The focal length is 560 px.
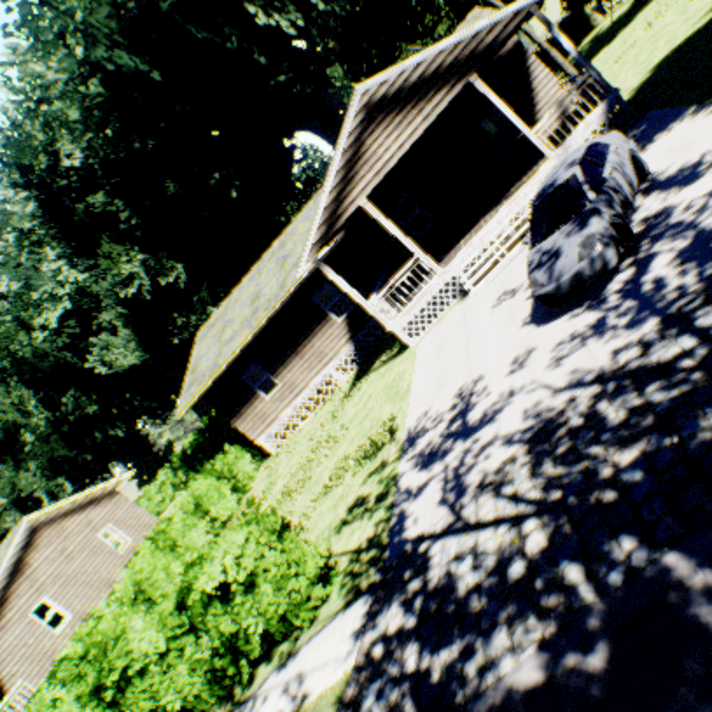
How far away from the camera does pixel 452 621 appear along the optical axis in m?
6.82

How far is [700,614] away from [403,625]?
14.0 feet

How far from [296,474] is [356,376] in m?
5.37

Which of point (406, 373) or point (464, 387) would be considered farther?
point (406, 373)

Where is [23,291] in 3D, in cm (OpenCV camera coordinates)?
(-3169, -673, 5838)

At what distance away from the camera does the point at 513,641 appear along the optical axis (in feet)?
18.9

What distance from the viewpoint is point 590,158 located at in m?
10.5

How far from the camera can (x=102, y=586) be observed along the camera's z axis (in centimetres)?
3108

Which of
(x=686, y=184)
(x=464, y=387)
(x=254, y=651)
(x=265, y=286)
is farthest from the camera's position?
(x=265, y=286)

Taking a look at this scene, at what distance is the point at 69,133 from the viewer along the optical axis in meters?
34.7

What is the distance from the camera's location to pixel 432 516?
30.1 ft

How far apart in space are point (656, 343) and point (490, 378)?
14.3ft

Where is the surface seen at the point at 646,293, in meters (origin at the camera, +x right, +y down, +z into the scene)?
(4.44, -0.96, 8.00)

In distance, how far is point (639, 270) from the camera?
28.4 ft

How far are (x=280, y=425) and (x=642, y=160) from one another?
64.7 feet

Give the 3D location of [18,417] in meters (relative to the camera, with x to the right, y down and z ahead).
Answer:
(-33.55, 5.62, 62.67)

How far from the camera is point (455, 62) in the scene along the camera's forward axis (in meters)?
15.3

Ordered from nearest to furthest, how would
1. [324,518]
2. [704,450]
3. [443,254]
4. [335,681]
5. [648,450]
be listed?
[704,450] → [648,450] → [335,681] → [324,518] → [443,254]

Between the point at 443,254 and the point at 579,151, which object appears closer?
the point at 579,151

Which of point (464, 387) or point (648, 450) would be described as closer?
point (648, 450)

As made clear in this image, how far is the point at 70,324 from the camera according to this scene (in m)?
58.4

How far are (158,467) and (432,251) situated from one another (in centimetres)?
5545

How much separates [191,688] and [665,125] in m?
15.7
